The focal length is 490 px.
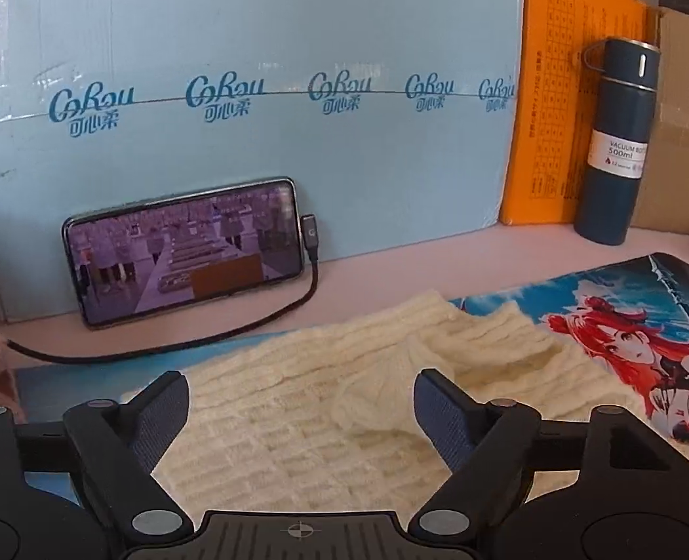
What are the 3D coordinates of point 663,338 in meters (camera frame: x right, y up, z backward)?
(0.243, -0.046, -0.312)

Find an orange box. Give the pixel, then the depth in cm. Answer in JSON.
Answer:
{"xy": [564, 71], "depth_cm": 44.6}

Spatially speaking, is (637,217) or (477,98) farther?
(637,217)

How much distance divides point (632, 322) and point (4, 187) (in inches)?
17.54

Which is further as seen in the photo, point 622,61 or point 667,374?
point 622,61

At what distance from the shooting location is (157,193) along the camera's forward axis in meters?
0.294

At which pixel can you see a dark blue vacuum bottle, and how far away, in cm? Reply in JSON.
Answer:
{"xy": [619, 143], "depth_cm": 43.2}

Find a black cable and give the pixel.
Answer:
(236, 330)

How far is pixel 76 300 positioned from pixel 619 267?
46.8 cm

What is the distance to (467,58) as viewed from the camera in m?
0.384

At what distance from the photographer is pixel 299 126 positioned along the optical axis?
329mm

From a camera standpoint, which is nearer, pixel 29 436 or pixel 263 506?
pixel 29 436

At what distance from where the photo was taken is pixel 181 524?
0.060 m

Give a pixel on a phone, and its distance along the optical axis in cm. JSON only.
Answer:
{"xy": [183, 252], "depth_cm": 30.6}

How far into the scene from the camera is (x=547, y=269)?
41.1 centimetres

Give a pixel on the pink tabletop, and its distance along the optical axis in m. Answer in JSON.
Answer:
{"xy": [387, 261], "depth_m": 0.405}

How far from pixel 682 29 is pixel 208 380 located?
61.6 centimetres

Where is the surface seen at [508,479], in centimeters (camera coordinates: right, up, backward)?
(2.8, -3.3, -7.4)

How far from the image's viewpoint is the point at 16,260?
0.849 ft

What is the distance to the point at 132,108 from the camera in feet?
0.862

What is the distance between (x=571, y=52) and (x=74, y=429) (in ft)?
1.752

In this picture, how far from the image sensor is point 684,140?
0.478 m

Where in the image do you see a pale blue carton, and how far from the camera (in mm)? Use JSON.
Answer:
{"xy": [236, 71], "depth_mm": 289}
